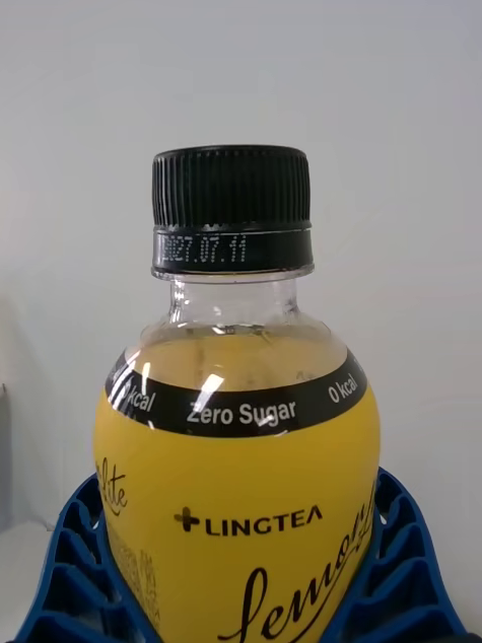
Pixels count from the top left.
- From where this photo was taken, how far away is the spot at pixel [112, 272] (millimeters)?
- 356 millimeters.
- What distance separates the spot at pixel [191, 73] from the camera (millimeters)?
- 277 millimeters.
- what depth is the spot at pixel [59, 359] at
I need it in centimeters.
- 43 centimeters.
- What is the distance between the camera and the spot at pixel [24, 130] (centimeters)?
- 37 centimeters.
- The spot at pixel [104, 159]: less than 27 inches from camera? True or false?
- True.
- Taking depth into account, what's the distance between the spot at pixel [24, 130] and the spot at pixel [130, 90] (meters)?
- 0.14 meters.
